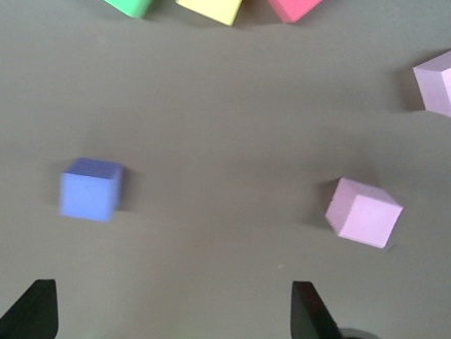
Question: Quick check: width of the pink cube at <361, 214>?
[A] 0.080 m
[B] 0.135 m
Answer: [A] 0.080 m

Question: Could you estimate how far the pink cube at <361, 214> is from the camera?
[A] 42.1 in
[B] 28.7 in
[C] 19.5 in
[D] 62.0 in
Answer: [C] 19.5 in

